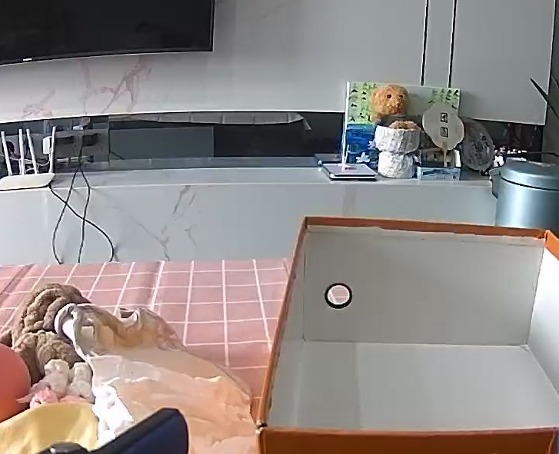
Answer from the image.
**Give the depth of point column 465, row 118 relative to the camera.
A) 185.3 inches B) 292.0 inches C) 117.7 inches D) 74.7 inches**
D

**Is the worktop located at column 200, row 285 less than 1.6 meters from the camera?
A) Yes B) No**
A

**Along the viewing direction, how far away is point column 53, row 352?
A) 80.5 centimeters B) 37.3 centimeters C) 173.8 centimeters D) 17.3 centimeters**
B

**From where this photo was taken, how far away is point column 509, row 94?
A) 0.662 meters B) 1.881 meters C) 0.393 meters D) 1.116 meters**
B

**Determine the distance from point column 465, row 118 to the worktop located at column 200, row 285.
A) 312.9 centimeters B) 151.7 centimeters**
B

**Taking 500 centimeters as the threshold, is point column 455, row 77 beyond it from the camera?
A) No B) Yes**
A

